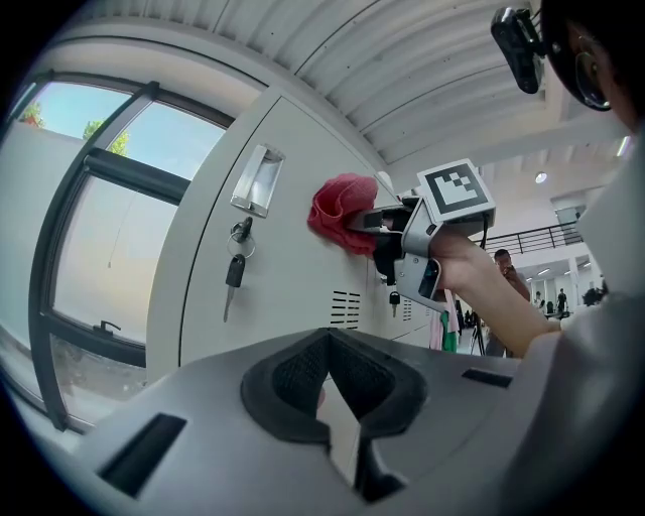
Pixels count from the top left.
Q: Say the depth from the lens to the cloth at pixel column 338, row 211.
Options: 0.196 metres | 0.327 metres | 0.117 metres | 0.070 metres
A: 0.196 metres
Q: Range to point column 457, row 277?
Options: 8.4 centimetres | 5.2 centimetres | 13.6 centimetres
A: 13.6 centimetres
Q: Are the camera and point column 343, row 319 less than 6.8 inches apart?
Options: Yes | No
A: No
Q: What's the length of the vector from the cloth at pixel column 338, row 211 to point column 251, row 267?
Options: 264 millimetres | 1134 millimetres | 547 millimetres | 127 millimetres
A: 127 millimetres
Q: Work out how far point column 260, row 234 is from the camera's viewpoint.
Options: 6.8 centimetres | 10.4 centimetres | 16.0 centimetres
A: 16.0 centimetres
